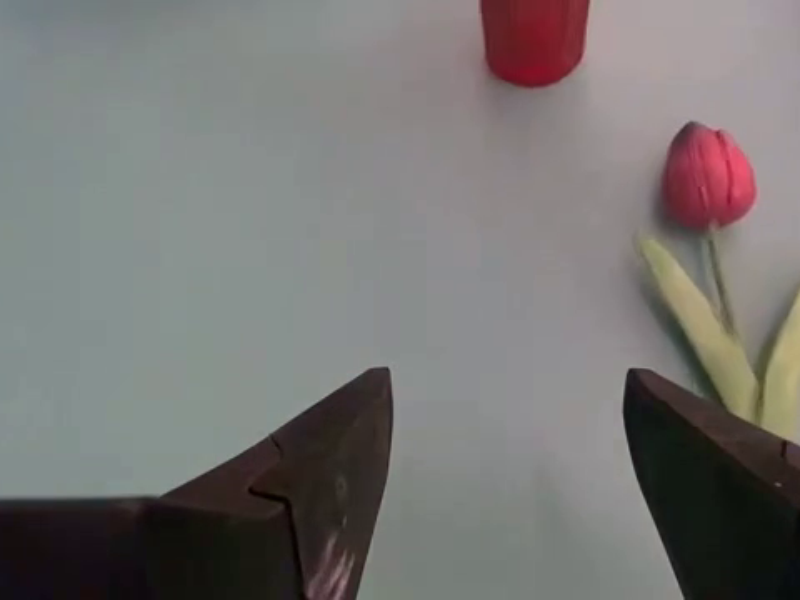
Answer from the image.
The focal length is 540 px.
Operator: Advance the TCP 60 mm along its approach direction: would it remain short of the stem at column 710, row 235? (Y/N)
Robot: Y
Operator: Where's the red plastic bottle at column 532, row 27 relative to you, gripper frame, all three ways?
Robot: 22 mm right; 88 mm up; 184 mm forward
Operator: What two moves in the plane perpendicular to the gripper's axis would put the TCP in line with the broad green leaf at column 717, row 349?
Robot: 91 mm right; 37 mm down
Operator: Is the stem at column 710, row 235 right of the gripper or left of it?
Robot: Right
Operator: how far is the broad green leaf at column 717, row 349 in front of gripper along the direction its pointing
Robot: ~99 mm
